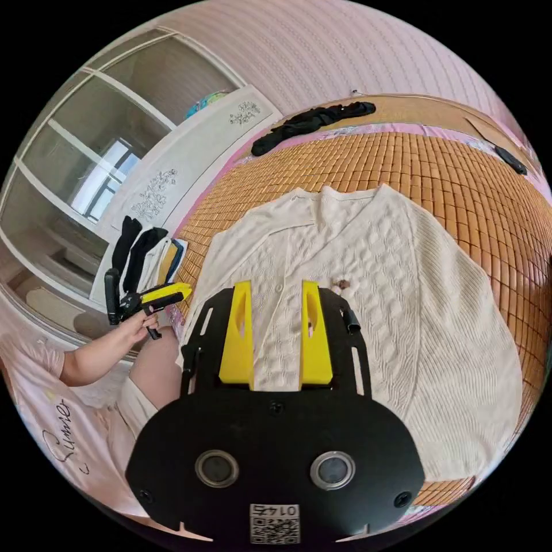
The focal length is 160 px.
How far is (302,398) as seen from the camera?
4.6cm

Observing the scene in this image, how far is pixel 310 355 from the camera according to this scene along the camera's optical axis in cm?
6.7

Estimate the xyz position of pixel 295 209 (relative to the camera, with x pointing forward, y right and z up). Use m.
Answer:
(0.349, 0.048, 0.164)

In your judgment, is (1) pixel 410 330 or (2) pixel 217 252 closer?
(1) pixel 410 330

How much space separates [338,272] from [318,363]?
0.196 meters

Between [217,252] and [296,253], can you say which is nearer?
[296,253]

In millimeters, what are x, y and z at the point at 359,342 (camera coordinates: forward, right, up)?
(73, 44, -32)

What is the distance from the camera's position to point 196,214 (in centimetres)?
80.9

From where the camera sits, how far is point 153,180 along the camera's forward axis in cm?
74.0

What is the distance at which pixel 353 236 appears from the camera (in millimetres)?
248

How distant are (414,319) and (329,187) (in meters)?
0.314

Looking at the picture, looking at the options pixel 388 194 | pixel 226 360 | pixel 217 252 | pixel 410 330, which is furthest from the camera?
pixel 217 252

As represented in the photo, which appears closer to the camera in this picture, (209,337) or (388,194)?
(209,337)

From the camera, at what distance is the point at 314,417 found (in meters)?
0.040

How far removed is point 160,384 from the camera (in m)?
0.332

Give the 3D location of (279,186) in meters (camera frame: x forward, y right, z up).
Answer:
(0.446, 0.015, 0.289)

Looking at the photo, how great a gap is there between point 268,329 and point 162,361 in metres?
0.396

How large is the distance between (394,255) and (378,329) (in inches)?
4.32

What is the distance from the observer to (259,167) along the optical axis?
25.30 inches

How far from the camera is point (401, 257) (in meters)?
0.189

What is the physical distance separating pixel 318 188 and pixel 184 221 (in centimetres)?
91.1

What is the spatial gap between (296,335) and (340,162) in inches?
17.61

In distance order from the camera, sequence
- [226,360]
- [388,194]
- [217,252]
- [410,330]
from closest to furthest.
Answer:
[226,360]
[410,330]
[388,194]
[217,252]
